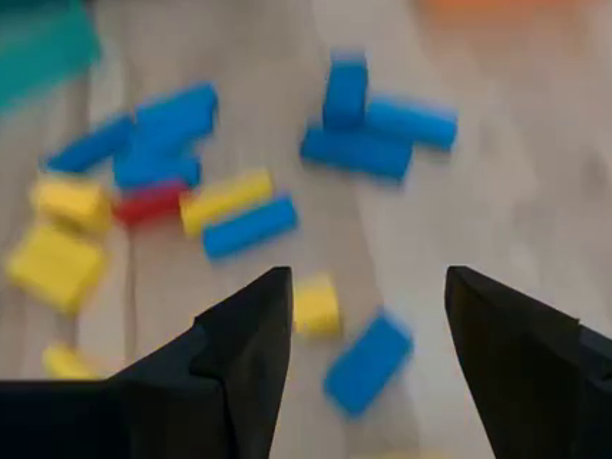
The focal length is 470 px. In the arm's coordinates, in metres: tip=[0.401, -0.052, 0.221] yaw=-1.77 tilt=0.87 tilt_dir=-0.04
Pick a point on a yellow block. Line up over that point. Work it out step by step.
Yellow block: pixel (242, 192)
Where the gripper would land: (406, 391)
Error right in the image ≈ -0.118 m
Error up in the image ≈ 0.148 m
Image right, in the arm's axes = (cos(yaw), sin(yaw)) = (cos(-1.77), sin(-1.77)) = (-0.198, -0.980)
Image up, in the arm's axes = (-sin(yaw), cos(yaw)) = (0.980, -0.198)
Move = error right * image right + error up * image up = -0.118 * (-0.198, -0.980) + 0.148 * (0.980, -0.198) = (0.168, 0.086) m
Target = tip + move = (0.401, -0.052) + (0.168, 0.086) = (0.569, 0.034) m
Distance to move = sqrt(0.168^2 + 0.086^2) = 0.189 m
Lined up before the move (within 0.02 m)? 0.189 >= 0.02, so no
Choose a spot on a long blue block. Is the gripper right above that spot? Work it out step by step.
Long blue block: pixel (357, 151)
Where the gripper would land: (406, 391)
Error right in the image ≈ -0.025 m
Error up in the image ≈ 0.180 m
Image right, in the arm's axes = (cos(yaw), sin(yaw)) = (cos(-1.77), sin(-1.77)) = (-0.198, -0.980)
Image up, in the arm's axes = (-sin(yaw), cos(yaw)) = (0.980, -0.198)
Move = error right * image right + error up * image up = -0.025 * (-0.198, -0.980) + 0.180 * (0.980, -0.198) = (0.181, -0.011) m
Target = tip + move = (0.401, -0.052) + (0.181, -0.011) = (0.582, -0.063) m
Distance to move = sqrt(0.181^2 + (-0.011)^2) = 0.181 m
Lined up (within 0.02 m)? 0.181 >= 0.02, so no
